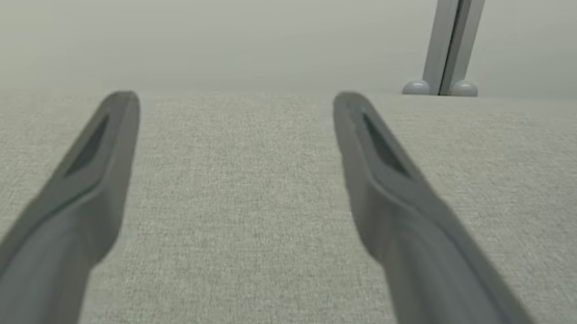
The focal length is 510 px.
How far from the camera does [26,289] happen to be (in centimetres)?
6.6

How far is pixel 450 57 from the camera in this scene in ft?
2.448

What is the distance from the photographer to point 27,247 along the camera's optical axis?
7.0cm

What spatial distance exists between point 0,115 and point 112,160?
1.232 ft

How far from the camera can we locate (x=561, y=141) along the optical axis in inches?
15.62

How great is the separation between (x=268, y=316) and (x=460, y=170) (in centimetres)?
17.1

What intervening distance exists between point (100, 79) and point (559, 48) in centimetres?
66.5

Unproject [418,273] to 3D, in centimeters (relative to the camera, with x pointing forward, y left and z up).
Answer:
(7.3, -1.7, -1.5)

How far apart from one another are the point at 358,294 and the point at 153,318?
0.097 m

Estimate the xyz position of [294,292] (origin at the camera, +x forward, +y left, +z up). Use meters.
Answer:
(0.261, -0.002, -0.062)

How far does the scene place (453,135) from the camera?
1.298ft

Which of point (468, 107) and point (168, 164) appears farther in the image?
point (468, 107)

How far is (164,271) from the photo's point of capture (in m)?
0.266

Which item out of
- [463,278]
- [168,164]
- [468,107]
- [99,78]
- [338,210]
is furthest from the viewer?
[99,78]

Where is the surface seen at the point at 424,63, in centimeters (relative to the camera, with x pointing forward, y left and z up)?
(74.0, -19.6, 14.2)

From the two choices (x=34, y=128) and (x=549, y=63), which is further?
(x=549, y=63)

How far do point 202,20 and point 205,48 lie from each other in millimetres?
43

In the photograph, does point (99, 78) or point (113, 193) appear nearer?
point (113, 193)

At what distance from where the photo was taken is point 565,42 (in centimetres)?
72.8

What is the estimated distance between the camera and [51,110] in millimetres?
406

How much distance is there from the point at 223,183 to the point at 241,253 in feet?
0.202

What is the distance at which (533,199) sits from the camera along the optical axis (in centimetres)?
33.1

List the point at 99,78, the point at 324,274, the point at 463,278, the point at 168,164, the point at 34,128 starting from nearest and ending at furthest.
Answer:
1. the point at 463,278
2. the point at 324,274
3. the point at 168,164
4. the point at 34,128
5. the point at 99,78
